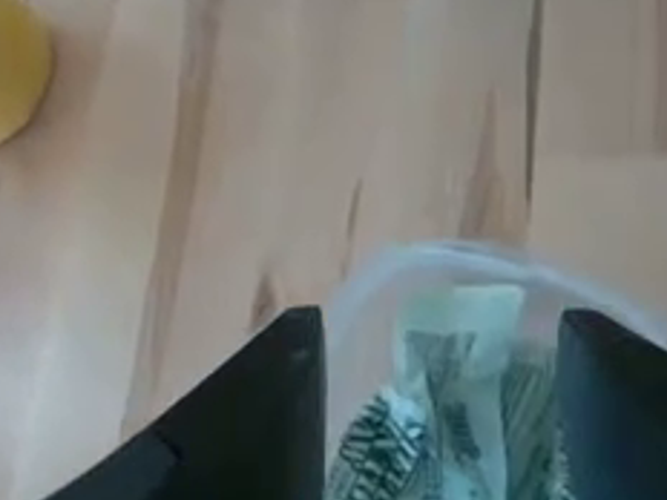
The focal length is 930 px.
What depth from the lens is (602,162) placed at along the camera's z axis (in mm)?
249

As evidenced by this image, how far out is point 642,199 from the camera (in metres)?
0.241

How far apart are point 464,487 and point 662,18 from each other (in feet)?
0.457

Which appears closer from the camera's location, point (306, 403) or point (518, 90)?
point (306, 403)

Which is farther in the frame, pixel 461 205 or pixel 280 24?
pixel 280 24

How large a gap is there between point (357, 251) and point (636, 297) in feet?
0.274

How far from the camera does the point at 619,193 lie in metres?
0.245

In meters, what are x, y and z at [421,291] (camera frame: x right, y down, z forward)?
(0.020, 0.009, 0.210)

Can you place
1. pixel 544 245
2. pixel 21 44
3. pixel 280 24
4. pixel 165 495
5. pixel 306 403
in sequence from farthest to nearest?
pixel 21 44 > pixel 280 24 > pixel 544 245 > pixel 306 403 > pixel 165 495

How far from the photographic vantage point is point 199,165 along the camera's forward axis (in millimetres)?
320

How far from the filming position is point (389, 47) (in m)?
0.294

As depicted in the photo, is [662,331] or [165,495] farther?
[662,331]

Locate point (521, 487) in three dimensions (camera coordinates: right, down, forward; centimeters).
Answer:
(4.0, 5.0, 19.8)

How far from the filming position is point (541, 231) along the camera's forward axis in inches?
9.94

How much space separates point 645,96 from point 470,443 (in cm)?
11.0

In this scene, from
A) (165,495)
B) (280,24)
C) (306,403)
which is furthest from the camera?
(280,24)

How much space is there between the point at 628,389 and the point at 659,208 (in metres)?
0.166

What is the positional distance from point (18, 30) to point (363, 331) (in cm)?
21.5

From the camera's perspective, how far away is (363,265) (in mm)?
277

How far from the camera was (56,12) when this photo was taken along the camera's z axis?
381mm

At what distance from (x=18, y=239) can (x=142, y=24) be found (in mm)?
94

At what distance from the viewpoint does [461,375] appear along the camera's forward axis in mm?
201

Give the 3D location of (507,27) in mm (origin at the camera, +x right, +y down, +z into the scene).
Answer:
(52, -67, 274)
